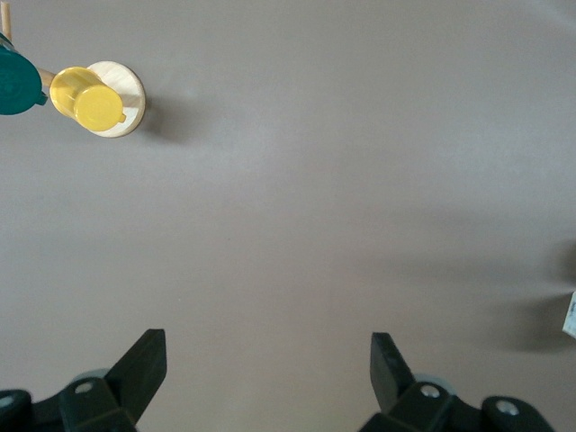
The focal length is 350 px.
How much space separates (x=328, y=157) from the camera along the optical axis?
0.607 metres

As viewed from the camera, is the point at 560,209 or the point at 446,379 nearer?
the point at 560,209

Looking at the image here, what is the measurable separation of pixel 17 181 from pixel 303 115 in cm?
56.6

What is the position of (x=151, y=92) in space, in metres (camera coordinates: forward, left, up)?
(0.624, 0.250, 0.230)

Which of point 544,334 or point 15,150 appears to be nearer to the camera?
point 544,334

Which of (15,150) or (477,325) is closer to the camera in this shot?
(477,325)

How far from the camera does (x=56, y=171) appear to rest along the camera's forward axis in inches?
26.00

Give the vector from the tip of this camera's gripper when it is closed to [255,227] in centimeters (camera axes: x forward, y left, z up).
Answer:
(47.2, 5.5, 4.9)

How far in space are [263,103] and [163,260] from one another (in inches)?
13.58

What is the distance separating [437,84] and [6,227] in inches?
33.40

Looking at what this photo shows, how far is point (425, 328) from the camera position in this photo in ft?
2.056

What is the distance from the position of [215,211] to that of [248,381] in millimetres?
337

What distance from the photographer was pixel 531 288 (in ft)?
1.962

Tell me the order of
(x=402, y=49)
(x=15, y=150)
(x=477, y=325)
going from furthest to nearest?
(x=15, y=150)
(x=477, y=325)
(x=402, y=49)

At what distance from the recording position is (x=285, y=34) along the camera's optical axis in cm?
58.8

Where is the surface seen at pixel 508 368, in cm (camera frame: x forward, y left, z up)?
(62.0, -39.1, -26.7)

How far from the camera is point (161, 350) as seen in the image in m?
0.146

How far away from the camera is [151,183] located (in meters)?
0.645

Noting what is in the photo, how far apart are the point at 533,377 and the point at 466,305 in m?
0.178

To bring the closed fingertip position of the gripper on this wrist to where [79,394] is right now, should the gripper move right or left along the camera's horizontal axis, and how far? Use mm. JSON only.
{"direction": "left", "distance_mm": 51}

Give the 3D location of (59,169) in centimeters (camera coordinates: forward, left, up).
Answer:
(65.9, 44.0, 9.6)

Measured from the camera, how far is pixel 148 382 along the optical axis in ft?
0.439

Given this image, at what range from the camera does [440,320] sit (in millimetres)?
622

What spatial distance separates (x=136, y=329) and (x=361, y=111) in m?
0.594

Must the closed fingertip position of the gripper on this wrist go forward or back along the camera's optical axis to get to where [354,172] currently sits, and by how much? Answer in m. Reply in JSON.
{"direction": "forward", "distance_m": 0.441}

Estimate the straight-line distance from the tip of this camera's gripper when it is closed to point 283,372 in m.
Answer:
0.552

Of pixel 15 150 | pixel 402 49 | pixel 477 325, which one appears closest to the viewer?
pixel 402 49
